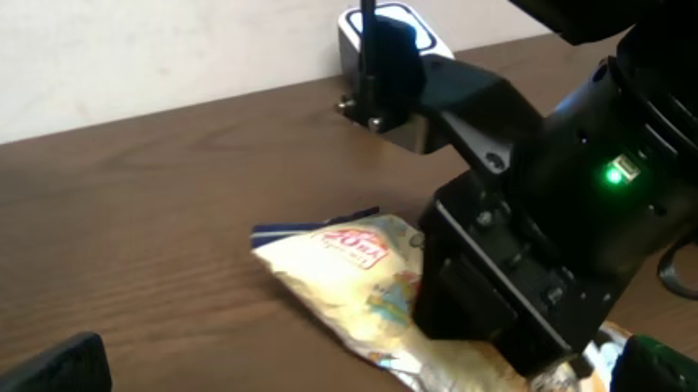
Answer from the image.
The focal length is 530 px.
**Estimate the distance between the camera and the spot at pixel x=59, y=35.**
51.0 cm

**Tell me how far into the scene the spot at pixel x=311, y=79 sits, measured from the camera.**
62.3 cm

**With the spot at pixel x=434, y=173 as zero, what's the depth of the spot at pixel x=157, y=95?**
12.7 cm

